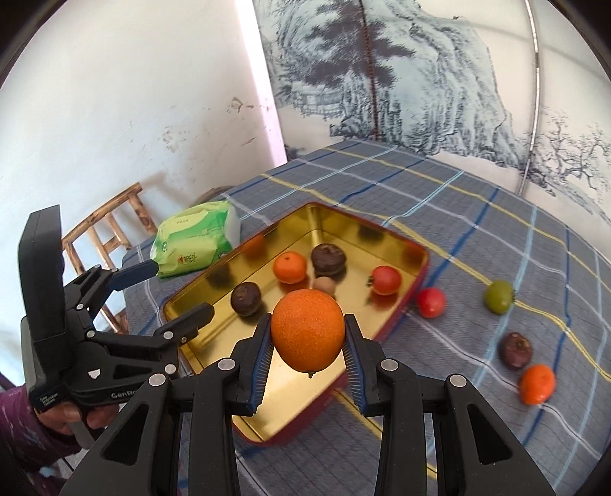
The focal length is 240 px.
(1) If the image were mirrored left-to-right, which side would the round orange citrus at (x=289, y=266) be on relative to the green fruit at (x=499, y=295), left or right?
Solution: right
(2) Which way should the camera pan to bring the green fruit at (x=499, y=295) to the centre of the view, right or left?
Solution: right
(3) In an unaltered print of this photo, which half, right or left, should you tell a friend to check for the part of the checked grey-blue cloth at (x=480, y=235)?
Solution: right
